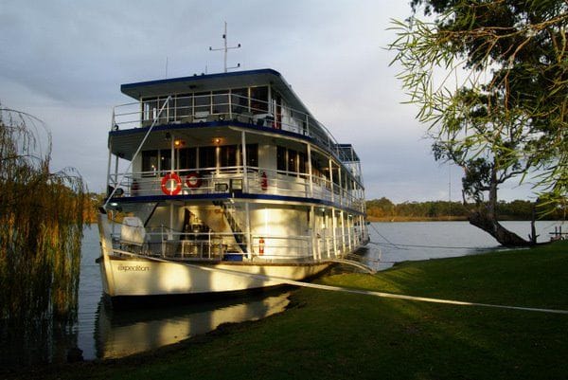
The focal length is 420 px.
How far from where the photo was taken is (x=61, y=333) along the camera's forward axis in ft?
34.1

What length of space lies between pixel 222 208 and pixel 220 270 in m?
4.37

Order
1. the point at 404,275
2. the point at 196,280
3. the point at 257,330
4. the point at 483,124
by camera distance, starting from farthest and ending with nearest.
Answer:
the point at 404,275 → the point at 196,280 → the point at 257,330 → the point at 483,124

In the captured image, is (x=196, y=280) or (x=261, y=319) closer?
(x=261, y=319)

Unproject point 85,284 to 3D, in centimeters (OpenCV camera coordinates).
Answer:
(-957, 457, 2020)

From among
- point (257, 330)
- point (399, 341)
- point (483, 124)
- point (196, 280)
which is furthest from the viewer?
point (196, 280)

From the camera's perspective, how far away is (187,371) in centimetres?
628

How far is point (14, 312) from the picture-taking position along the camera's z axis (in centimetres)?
891

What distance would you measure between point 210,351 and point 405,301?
17.3ft

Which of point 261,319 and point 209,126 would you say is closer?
point 261,319

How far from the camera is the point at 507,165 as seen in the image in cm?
360

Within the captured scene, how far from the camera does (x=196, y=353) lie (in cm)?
752

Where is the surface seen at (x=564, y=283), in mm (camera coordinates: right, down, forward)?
(7217, 2410, 10766)

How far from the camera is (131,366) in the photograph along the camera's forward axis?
281 inches

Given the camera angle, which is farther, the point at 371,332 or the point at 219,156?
the point at 219,156

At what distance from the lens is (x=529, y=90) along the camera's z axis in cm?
541

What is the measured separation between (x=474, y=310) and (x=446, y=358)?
3.47 meters

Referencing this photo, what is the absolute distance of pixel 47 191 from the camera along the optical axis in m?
9.81

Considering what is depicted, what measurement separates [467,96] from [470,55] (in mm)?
1373

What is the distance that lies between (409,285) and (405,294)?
4.66ft

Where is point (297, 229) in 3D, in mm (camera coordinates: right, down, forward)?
(563, 1632, 17188)

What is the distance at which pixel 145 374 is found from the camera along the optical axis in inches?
251

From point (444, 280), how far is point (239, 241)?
23.2 feet
